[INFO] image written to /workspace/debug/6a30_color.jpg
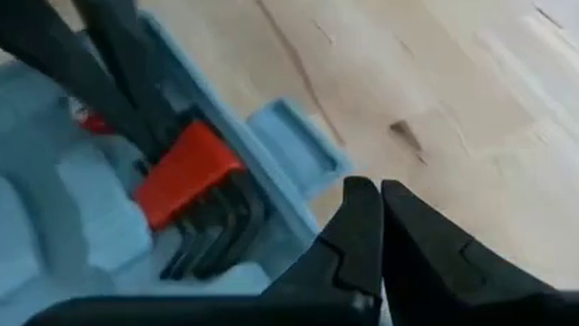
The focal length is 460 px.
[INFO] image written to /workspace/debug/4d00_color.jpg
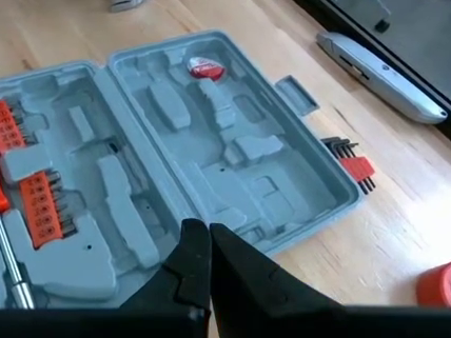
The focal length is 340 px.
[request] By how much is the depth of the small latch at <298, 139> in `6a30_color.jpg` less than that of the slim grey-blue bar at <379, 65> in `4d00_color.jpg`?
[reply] 19.3 cm
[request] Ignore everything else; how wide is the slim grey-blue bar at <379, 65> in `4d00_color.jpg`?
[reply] 3.1 cm
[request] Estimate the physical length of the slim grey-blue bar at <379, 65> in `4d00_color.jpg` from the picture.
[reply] 15.2 cm
